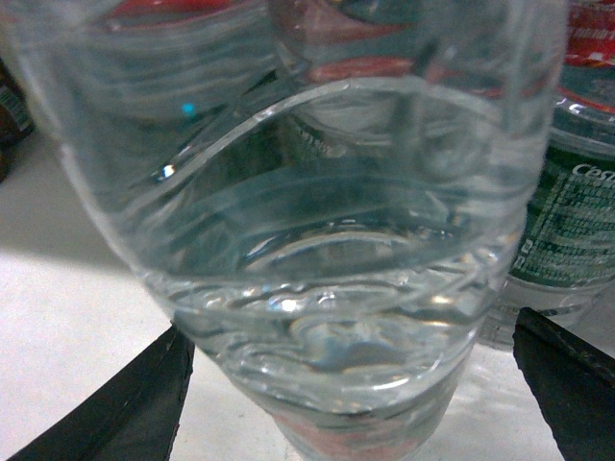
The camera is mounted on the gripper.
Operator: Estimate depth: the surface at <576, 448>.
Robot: approx. 0.08 m
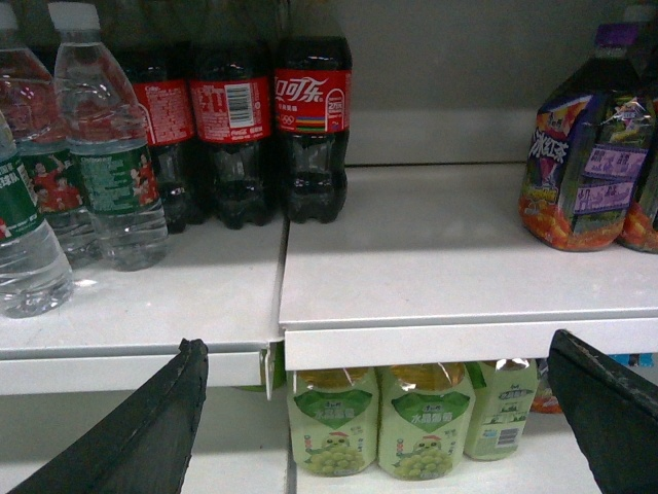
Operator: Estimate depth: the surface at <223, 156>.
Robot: approx. 0.42 m
